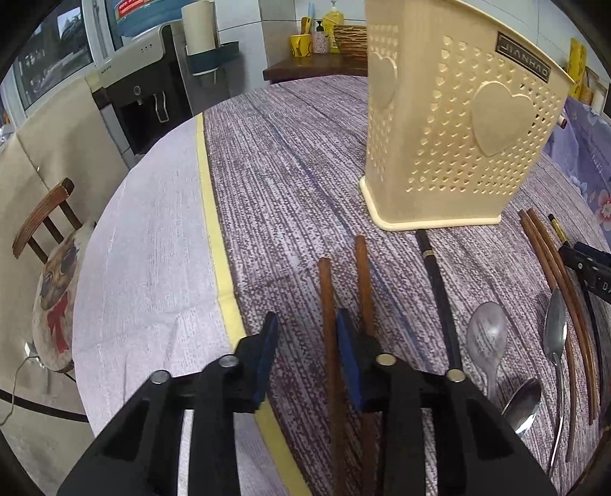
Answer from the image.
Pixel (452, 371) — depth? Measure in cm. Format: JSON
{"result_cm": 6.1}
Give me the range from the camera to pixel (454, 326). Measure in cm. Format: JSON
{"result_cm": 11.4}
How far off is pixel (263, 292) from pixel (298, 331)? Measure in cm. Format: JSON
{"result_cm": 3.2}
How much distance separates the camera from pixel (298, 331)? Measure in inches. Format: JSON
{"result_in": 4.8}
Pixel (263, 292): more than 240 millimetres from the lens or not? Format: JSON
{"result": false}
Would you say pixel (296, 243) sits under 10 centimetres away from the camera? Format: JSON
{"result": false}
